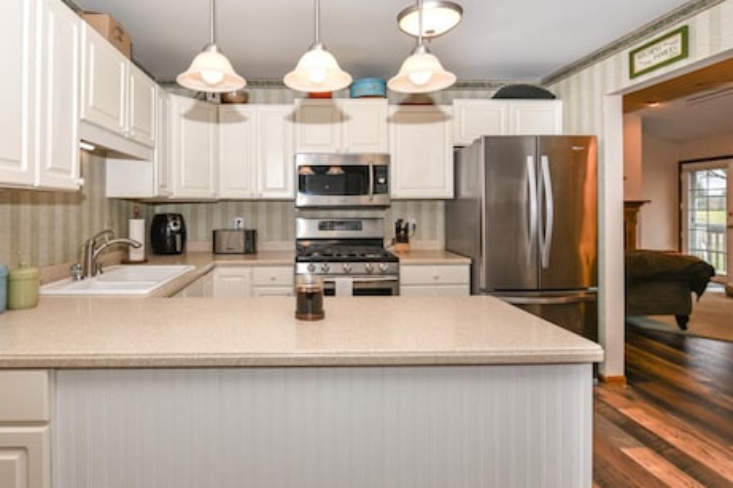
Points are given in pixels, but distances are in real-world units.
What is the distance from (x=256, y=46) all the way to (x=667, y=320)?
17.7 ft

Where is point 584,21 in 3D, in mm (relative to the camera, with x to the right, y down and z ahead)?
(1330, -1383, 2899)

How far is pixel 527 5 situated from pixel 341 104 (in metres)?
1.51

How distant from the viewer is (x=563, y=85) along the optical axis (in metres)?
3.91

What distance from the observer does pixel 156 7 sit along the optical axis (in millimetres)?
2386

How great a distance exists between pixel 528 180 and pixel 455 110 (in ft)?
2.93

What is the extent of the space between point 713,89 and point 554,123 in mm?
2996

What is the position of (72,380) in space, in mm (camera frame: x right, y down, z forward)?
(-812, 376, 1217)

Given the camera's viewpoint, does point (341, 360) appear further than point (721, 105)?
No

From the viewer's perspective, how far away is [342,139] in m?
3.65

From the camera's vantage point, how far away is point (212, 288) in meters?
3.30

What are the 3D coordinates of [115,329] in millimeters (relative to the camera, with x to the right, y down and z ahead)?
(-800, 271, 1406)

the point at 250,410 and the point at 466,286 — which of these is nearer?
the point at 250,410

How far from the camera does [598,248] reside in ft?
11.5

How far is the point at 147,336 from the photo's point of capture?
1339 millimetres

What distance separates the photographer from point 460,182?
375cm

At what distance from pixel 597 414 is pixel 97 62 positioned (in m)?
3.42

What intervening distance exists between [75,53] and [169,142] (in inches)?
54.1

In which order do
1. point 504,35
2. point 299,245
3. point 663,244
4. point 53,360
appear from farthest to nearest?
point 663,244 → point 299,245 → point 504,35 → point 53,360

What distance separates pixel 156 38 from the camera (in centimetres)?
286

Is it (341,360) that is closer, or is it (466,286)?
(341,360)

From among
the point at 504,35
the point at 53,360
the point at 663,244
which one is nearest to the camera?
the point at 53,360

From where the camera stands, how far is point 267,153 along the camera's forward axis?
362 centimetres
